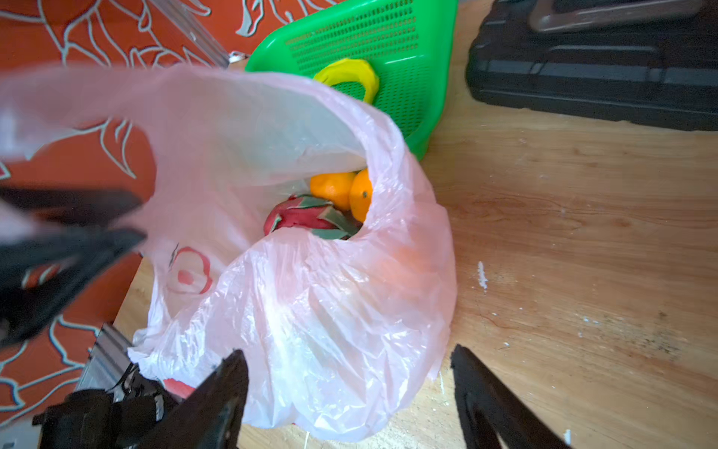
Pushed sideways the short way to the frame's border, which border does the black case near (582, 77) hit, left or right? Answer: right
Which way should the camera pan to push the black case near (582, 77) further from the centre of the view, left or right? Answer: left
